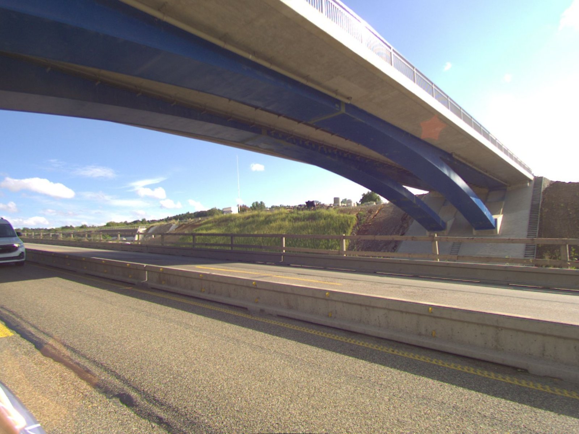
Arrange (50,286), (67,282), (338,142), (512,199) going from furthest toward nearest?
(512,199) → (338,142) → (67,282) → (50,286)

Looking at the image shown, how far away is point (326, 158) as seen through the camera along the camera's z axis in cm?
2457

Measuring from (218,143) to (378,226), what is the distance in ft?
104

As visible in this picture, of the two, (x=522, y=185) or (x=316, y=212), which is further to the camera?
(x=316, y=212)

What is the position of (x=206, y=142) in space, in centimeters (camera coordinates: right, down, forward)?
(-512, -449, 2242)

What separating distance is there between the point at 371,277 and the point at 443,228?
3356 cm

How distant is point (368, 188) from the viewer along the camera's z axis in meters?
31.8

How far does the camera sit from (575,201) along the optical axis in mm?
37469

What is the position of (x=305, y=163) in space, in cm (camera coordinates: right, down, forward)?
(130, -428, 2967)

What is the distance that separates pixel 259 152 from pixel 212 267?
43.9 feet

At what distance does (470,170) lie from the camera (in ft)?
106

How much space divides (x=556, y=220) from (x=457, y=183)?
15.5m

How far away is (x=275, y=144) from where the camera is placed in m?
21.4

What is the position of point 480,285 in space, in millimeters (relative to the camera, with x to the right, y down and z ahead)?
(4978, 1742, 9380)

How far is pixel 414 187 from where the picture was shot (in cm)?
4628

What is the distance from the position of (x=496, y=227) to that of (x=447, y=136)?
19.6 m

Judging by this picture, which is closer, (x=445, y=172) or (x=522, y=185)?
(x=445, y=172)

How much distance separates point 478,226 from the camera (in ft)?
125

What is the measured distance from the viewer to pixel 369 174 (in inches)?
1123

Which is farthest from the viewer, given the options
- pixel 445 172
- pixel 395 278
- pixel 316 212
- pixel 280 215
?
pixel 280 215

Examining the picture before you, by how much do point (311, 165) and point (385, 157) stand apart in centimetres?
612

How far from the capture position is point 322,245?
5028 cm

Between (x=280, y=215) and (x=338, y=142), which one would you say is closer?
(x=338, y=142)
